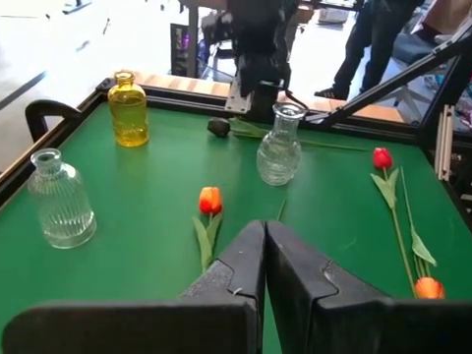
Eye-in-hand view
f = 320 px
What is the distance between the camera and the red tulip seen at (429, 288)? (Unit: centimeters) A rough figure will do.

About 39 centimeters

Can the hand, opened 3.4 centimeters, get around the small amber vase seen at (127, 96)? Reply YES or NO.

NO

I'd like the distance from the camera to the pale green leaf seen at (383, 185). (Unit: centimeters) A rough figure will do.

About 57 centimeters

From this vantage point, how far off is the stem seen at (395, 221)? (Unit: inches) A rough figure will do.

About 20 inches

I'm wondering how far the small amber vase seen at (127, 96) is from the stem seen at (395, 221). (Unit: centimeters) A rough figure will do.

About 49 centimeters

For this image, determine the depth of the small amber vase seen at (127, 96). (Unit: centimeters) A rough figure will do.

About 55 centimeters

